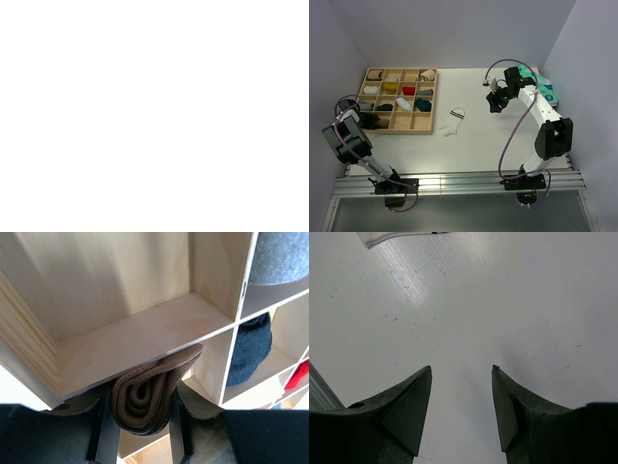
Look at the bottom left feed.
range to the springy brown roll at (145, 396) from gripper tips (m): 0.041
